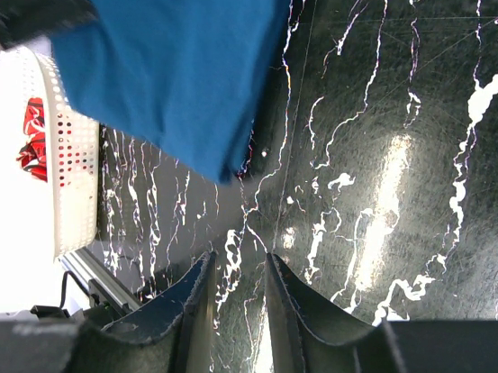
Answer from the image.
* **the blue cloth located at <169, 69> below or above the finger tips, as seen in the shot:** above
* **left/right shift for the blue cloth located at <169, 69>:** 6.6 cm left
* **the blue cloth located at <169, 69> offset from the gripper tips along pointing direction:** 23.0 cm
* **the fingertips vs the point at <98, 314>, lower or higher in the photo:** higher
